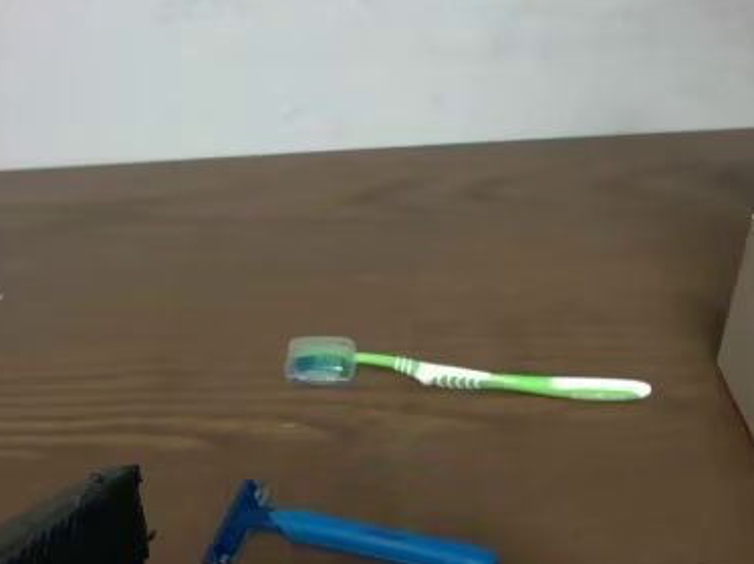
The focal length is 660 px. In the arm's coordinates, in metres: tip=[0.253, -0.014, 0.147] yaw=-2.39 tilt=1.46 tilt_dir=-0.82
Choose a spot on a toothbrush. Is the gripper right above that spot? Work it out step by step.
Toothbrush: pixel (325, 359)
Going straight down, the gripper lands: below the picture
Offset right in the picture ≈ -0.064 m
Offset up in the picture ≈ 0.202 m
Picture right, in the arm's axes = (cos(yaw), sin(yaw)) = (cos(-2.39), sin(-2.39)) = (-0.731, -0.683)
Picture up, in the arm's axes = (-sin(yaw), cos(yaw)) = (0.683, -0.731)
Move = offset right * picture right + offset up * picture up = -0.064 * (-0.731, -0.683) + 0.202 * (0.683, -0.731) = (0.185, -0.104) m
Target = tip + move = (0.253, -0.014) + (0.185, -0.104) = (0.438, -0.118) m
Distance to move = sqrt(0.185^2 + (-0.104)^2) = 0.212 m
Lined up (within 0.02 m)? 0.212 >= 0.02, so no
